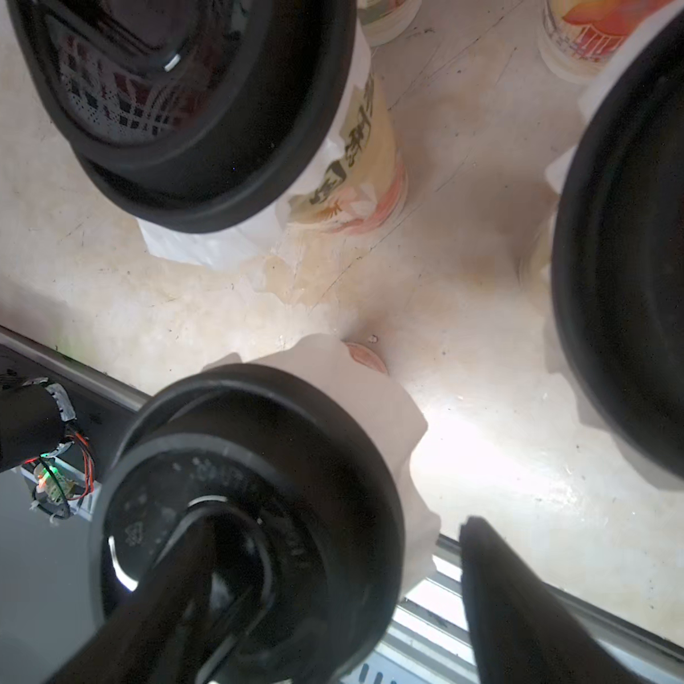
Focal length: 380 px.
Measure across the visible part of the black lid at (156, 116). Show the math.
True span ≈ 7.2 cm
Edge pixels: (51, 116), (333, 116)
Span in pixels = 333 - 51 = 282 px
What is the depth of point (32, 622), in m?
0.420
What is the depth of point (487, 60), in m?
0.228
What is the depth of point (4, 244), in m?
0.373
